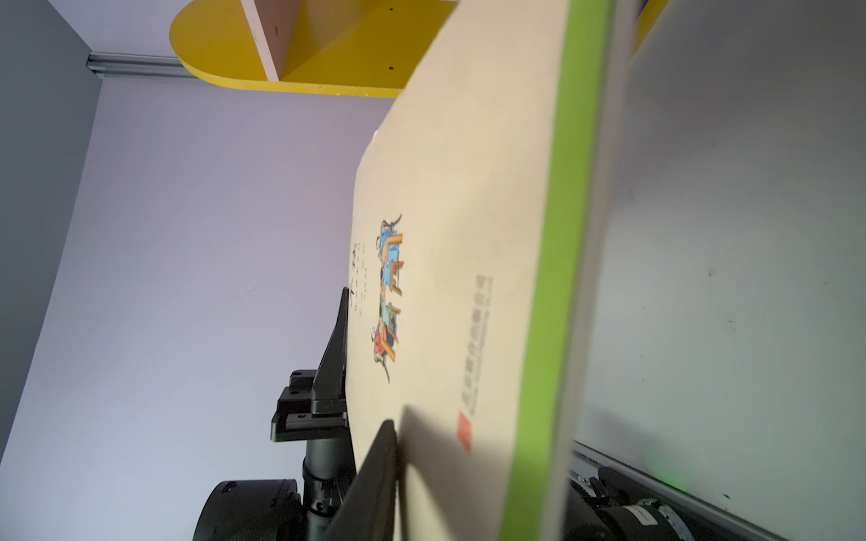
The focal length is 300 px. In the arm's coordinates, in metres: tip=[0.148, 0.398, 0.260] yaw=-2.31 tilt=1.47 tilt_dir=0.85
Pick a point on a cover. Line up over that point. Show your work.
Cover: at (468, 233)
Spot straight below the gripper: right of the image
Error right in the image ≈ 0.006 m, ignoring height (the point only appears left of the landing spot because of the viewpoint)
Error up in the image ≈ 0.066 m
Image right, in the arm's axes = (cos(yaw), sin(yaw)) = (cos(-2.31), sin(-2.31)) = (-0.674, -0.739)
Image up, in the arm's axes = (-sin(yaw), cos(yaw)) = (0.739, -0.674)
Move = error right × image right + error up × image up = 0.006 × (-0.674, -0.739) + 0.066 × (0.739, -0.674) = (0.045, -0.049) m
New position = tip + move = (0.148, 0.398) + (0.045, -0.049) = (0.193, 0.349) m
Length of the move = √(0.045² + (-0.049)²) = 0.067 m
Already lined up (within 0.02 m)? 0.067 ≥ 0.02, so no
